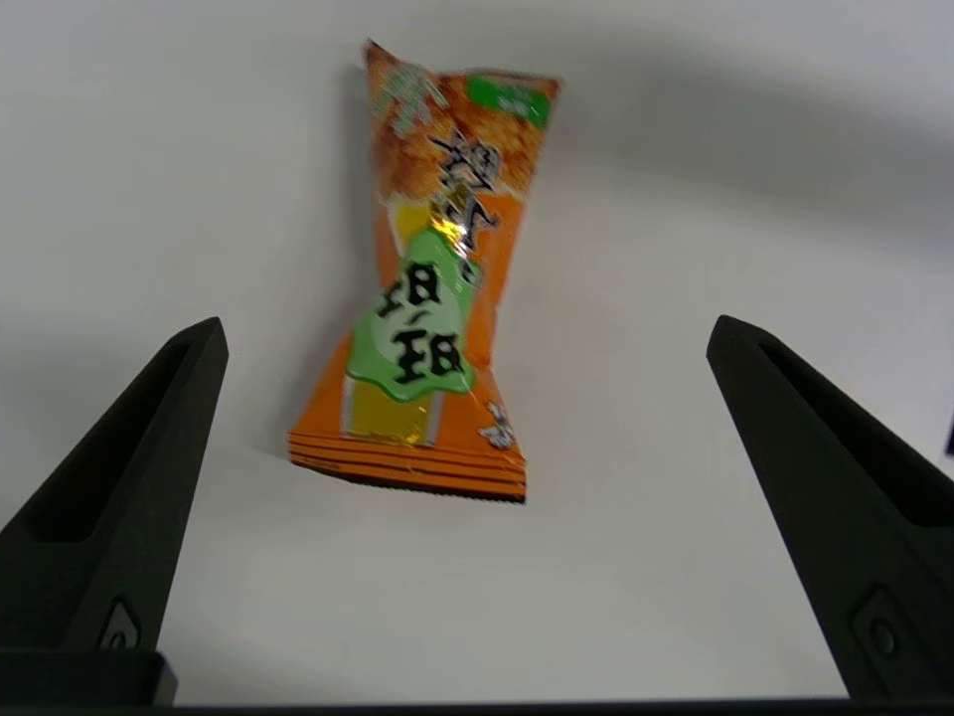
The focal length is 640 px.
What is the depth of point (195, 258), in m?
0.355
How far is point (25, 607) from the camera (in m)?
0.065
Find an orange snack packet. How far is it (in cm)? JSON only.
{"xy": [402, 426], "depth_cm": 28.4}
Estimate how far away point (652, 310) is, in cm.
31.8
